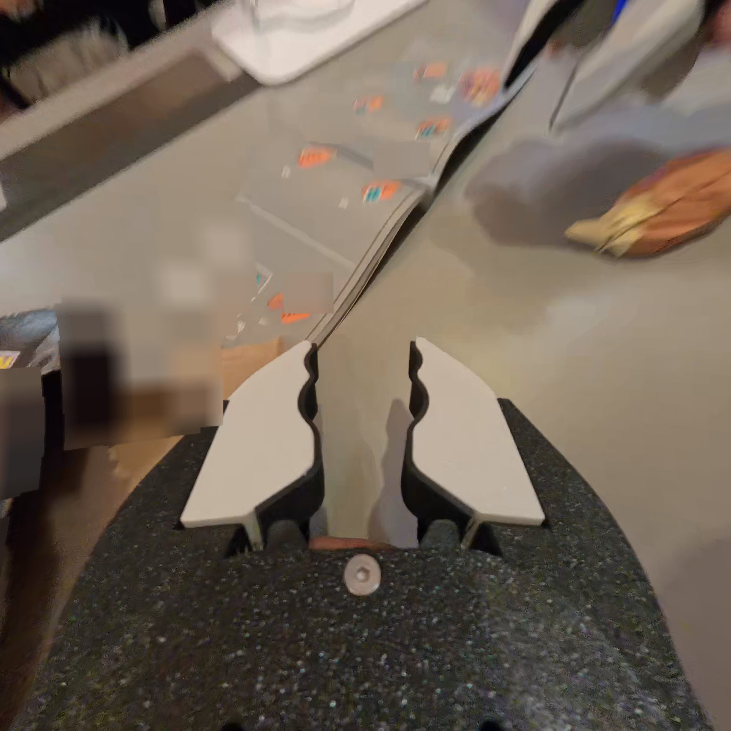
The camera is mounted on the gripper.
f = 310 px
depth diff the point at 543,150 - the point at 118,541 ... 19 cm
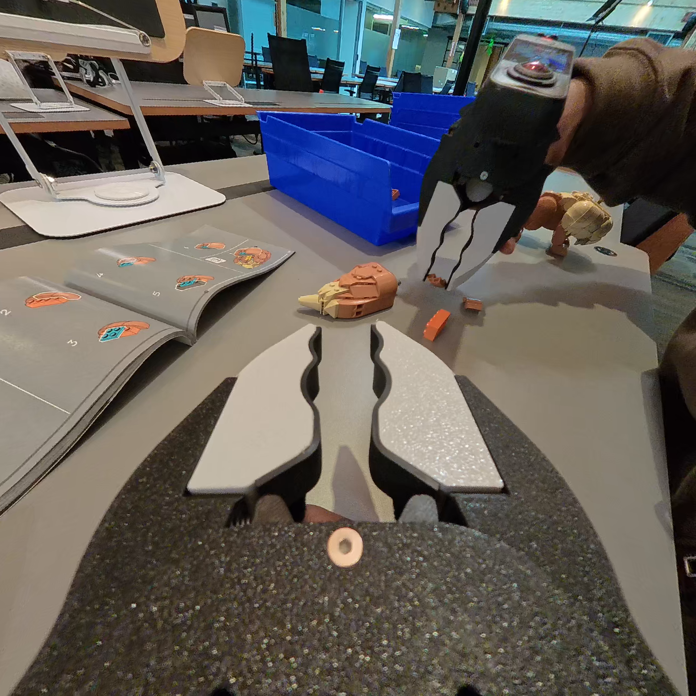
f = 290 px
depth diff the point at 649,154 - the point at 60,521 ... 12 cm
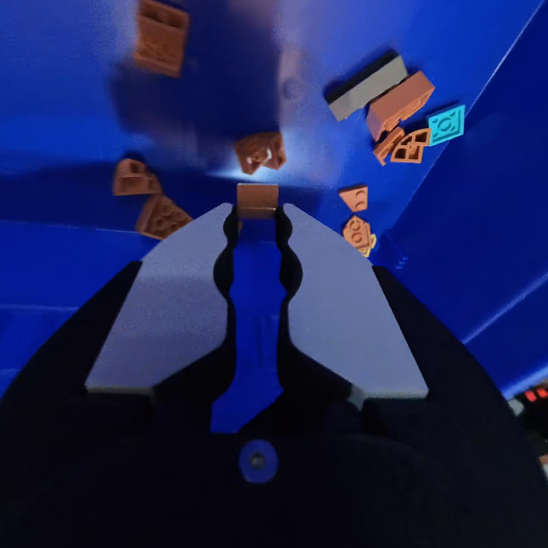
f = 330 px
depth diff the point at 154,236 - the point at 180,300 ... 8 cm
